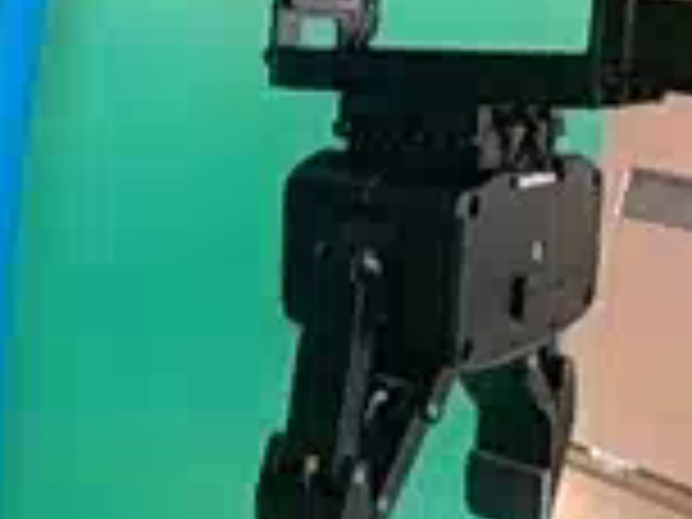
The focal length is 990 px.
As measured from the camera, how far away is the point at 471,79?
24.4 centimetres

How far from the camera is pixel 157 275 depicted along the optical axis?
535 millimetres

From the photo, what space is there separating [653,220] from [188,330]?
2.097 m

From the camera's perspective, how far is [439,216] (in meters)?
0.233

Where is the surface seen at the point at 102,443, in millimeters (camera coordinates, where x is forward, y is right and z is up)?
(534, -134, -100)

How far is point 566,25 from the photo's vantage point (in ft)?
2.855

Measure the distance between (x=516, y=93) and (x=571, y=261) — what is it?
0.062 m

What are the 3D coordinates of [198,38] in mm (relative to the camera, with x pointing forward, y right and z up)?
(515, -80, 119)

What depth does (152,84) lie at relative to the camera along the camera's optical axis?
0.497 m

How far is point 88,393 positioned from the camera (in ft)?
1.696

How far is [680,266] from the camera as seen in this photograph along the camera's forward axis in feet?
7.893

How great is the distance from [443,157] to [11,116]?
16.0 centimetres

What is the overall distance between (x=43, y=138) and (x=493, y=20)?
426mm

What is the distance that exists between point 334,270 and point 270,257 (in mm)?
375

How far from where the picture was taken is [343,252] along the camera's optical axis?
239 millimetres

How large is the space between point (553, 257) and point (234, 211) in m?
0.326

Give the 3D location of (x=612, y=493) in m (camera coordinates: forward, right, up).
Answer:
(2.466, 0.607, -0.540)

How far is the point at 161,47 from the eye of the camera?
1.629 ft
